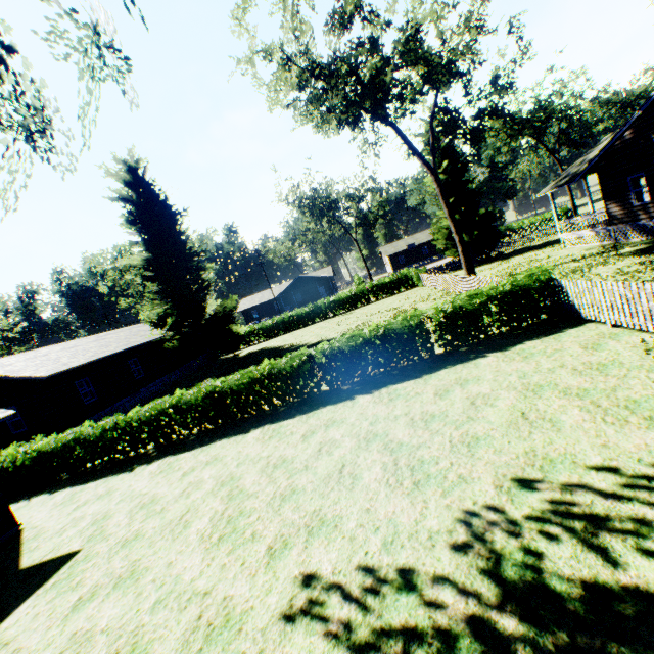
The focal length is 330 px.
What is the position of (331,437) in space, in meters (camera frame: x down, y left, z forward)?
(3.02, -0.13, 8.90)

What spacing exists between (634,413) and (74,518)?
14.3 metres

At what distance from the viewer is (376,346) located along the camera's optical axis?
1188 centimetres

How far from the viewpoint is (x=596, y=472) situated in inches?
190

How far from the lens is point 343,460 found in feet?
24.9

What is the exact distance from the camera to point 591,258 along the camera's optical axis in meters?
18.4

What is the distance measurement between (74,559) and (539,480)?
10.1 metres

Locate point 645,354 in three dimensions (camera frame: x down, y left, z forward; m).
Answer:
(0.61, -7.12, 7.32)

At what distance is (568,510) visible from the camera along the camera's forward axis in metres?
4.41

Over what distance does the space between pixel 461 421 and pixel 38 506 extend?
15.1 metres

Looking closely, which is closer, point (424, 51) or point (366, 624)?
point (366, 624)

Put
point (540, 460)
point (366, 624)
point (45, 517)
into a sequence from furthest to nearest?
point (45, 517) > point (540, 460) > point (366, 624)

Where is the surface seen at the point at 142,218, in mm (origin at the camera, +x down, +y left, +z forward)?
(-9418, 15961, 28297)

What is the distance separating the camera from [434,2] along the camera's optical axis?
968 inches

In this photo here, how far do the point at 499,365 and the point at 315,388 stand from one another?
244 inches

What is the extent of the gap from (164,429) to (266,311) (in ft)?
185

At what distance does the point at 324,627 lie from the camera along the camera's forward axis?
4082 millimetres

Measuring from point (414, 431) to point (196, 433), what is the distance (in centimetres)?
967

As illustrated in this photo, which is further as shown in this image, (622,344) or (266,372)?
(266,372)

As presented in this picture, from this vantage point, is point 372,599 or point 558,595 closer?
point 558,595

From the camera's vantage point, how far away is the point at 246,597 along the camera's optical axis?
493 cm

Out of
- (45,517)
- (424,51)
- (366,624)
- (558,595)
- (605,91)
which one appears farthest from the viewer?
(605,91)

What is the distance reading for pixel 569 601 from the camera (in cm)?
344
